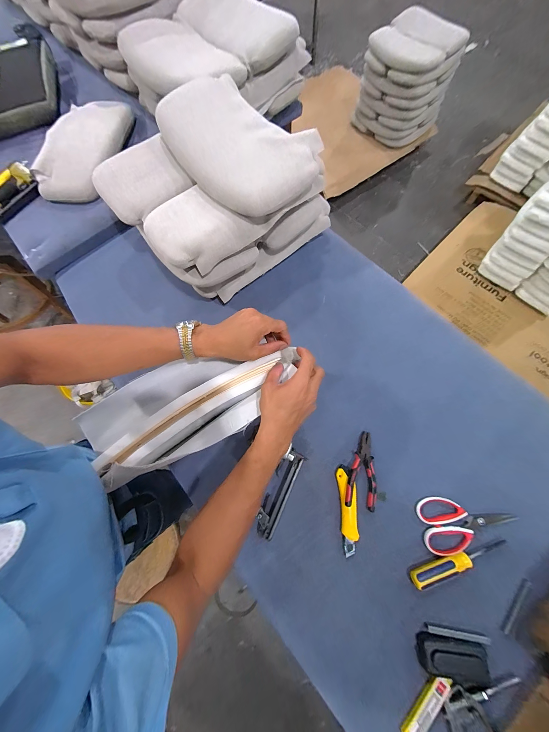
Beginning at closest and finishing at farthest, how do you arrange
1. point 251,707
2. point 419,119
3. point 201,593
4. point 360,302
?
point 201,593, point 360,302, point 251,707, point 419,119

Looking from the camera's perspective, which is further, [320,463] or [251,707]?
[251,707]

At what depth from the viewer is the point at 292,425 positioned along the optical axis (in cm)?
33.2

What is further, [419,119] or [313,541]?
[419,119]

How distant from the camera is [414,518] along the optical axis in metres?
0.48

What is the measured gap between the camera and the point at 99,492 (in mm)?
337

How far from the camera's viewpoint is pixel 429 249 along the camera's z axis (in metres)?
1.52

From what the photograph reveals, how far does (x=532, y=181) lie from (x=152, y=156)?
6.791 feet

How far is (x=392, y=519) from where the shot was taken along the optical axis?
48.0cm

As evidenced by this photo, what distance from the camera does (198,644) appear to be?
0.99 m

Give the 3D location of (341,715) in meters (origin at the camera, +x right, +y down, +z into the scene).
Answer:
(0.114, 0.596, 0.401)

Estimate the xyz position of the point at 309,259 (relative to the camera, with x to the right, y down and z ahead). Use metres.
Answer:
(0.103, -0.315, 0.695)

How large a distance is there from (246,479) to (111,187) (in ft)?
2.46

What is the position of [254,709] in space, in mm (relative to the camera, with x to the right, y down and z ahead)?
(-77, 1305, 893)

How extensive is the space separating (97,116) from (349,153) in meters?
1.60

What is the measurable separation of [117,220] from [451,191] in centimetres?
212.5

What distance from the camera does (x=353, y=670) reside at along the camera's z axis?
1.378 ft

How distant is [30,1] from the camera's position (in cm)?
101.4

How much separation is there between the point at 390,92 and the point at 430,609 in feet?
7.91

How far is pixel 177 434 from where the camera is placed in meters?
0.38

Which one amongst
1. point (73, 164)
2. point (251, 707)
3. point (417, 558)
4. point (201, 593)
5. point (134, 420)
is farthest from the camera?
point (251, 707)

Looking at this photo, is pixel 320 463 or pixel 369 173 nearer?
pixel 320 463

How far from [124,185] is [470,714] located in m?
1.26
